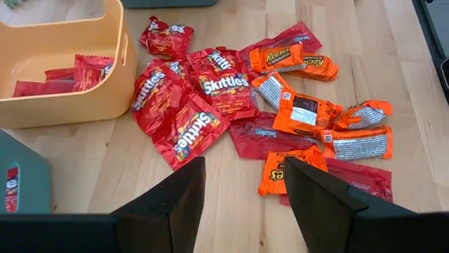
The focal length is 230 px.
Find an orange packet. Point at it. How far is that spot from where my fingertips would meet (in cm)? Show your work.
Where the fingertips would meet: at (247, 168), depth ≈ 11.0 cm
Orange packet: at (349, 145), depth ≈ 24.8 cm
Forward = object depth − fingertip depth = 24.8 − 11.0 = 13.8 cm
Right of the fingertips ≈ 12.5 cm
Down from the fingertips ≈ -0.1 cm
Distance = √(forward² + right² + down²) = √(13.8² + 12.5² + (-0.1)²) = 18.6 cm
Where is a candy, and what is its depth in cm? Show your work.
Pixel: (307, 113)
Edge pixels: (279, 109), (332, 122)
Apparent size = √((332 − 279)² + (122 − 109)²) = 55 px
True size ≈ 6.4 cm
Depth = focal length × true size ÷ apparent size = 230 × 6.4 ÷ 55 = 26.8 cm
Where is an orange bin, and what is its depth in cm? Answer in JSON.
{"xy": [41, 46], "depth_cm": 31.7}
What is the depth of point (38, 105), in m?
0.227
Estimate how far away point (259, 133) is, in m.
0.267
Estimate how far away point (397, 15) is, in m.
0.349
